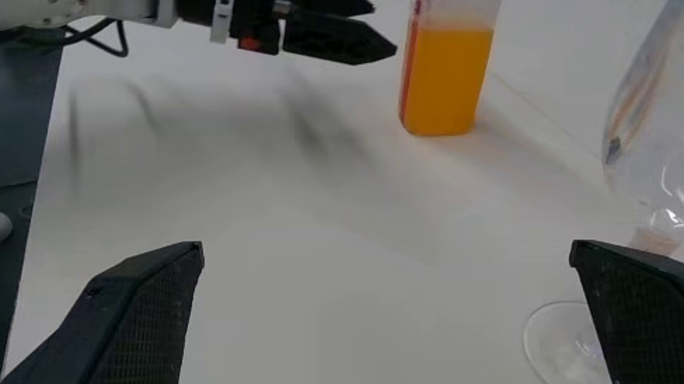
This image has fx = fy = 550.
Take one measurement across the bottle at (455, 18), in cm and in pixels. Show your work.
Physical size ≈ 5.8 cm
Endpoints: (412, 10), (493, 25)
Size in the image = √((493 − 412)² + (25 − 10)²) = 82 px
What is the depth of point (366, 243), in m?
0.318
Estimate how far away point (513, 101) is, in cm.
47.5
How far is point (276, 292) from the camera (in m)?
0.284
